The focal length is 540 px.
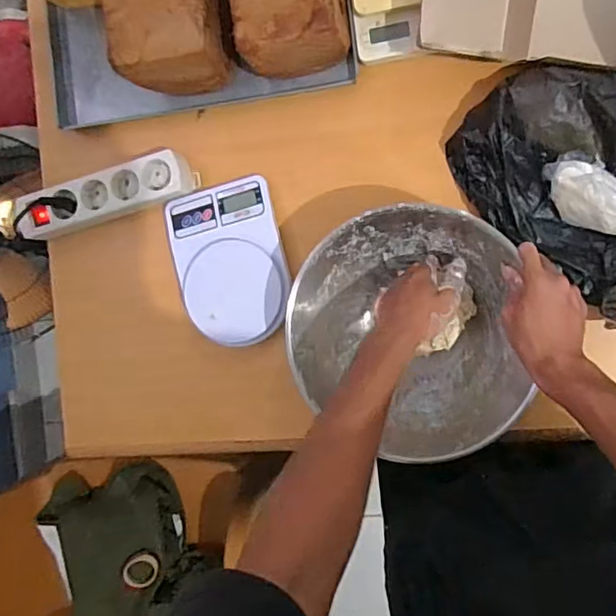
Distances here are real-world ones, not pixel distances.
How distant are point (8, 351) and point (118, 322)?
2.956 feet

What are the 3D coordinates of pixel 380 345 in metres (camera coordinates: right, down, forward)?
(0.069, 0.034, 0.503)

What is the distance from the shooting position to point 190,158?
704 mm

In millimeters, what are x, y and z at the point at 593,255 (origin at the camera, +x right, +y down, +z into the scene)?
(311, -58, 561)

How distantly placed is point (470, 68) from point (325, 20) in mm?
181

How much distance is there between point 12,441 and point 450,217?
1.41 m

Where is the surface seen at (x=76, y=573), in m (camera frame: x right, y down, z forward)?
(-0.414, 0.477, 1.044)

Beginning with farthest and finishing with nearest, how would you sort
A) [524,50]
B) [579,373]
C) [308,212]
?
[308,212], [524,50], [579,373]

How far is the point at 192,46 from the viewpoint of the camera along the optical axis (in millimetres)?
584

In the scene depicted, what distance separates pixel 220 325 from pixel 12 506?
26.66 inches

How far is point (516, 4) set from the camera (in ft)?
1.82

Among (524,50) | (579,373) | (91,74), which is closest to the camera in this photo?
(579,373)

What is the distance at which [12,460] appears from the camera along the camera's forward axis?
1515 mm

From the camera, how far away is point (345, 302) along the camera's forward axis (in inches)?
24.78

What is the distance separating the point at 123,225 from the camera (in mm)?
704

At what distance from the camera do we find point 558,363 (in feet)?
1.50

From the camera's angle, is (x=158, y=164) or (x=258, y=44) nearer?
(x=258, y=44)

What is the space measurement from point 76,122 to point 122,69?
163 mm

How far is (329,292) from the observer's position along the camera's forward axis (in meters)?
0.61

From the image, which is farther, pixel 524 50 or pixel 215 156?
pixel 215 156

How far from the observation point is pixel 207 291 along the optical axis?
0.67m

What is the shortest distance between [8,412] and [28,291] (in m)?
0.42
